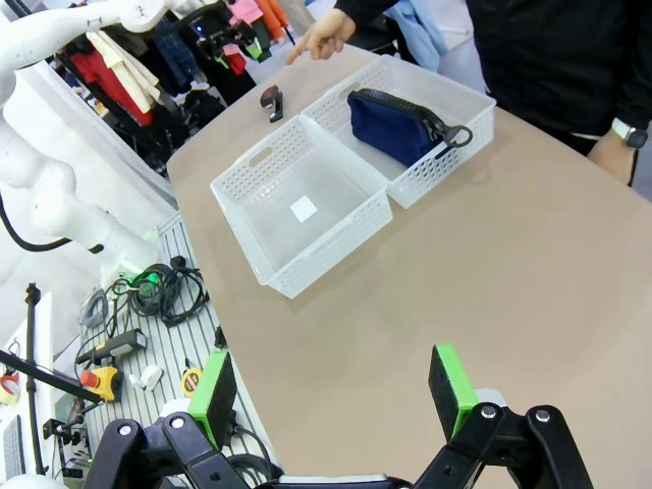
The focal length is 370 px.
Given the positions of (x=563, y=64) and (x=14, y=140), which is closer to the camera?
(x=563, y=64)

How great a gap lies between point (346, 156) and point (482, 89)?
1.80m

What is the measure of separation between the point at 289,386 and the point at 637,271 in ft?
1.54

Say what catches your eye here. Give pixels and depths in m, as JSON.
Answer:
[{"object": "navy pouch", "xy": [393, 127], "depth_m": 0.552}, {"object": "black stapler", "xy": [271, 101], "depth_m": 0.811}]

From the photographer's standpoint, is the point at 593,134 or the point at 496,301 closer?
the point at 496,301

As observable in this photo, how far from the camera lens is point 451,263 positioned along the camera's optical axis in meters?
0.46

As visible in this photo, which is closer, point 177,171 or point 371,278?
point 371,278

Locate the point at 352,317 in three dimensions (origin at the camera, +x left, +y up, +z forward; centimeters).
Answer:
(-3.5, -8.5, 48.0)

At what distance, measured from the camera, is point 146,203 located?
6.294ft

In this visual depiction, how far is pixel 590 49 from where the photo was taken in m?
0.39

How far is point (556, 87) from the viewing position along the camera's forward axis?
49.7 centimetres

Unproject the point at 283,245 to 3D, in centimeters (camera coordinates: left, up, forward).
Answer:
(6.9, 1.2, 59.9)

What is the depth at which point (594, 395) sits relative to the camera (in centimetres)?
29.9

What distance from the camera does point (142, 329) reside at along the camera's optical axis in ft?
2.79

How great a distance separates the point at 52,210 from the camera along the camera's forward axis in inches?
26.84

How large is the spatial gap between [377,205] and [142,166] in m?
2.12

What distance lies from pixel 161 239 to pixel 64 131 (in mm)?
1057

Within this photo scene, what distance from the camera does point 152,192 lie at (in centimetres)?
206.3
